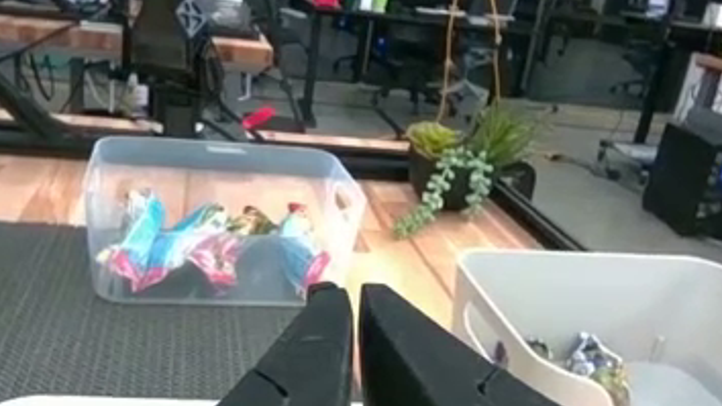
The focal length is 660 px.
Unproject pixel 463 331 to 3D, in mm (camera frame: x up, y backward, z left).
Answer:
(-74, -390, -59)

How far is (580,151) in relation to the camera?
4.280m

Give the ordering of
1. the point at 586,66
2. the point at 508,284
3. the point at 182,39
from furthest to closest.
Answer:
the point at 586,66 > the point at 182,39 > the point at 508,284

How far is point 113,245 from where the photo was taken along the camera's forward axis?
0.437 meters

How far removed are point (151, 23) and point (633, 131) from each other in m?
4.357

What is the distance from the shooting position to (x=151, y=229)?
0.469 metres

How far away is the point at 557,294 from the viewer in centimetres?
44.7

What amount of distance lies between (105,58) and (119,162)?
4.023 ft

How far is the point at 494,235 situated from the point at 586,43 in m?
4.060

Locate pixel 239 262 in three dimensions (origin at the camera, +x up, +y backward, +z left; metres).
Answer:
(-0.041, -0.460, 0.086)

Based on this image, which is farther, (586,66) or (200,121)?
(586,66)

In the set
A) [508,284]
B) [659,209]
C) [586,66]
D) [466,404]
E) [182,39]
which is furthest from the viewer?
[586,66]

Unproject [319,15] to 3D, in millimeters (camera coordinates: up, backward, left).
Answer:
(1104, -3911, 254)

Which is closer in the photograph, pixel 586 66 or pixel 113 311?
pixel 113 311

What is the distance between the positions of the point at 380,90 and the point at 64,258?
3.775m

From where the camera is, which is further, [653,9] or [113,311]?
[653,9]

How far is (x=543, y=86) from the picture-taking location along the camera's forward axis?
4451 millimetres

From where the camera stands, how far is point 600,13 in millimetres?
4325

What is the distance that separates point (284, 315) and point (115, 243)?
12.7cm

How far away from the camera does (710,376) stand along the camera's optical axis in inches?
17.99

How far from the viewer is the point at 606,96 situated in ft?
14.802

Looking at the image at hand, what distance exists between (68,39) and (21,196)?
1.156 m

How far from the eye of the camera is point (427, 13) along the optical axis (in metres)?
3.906
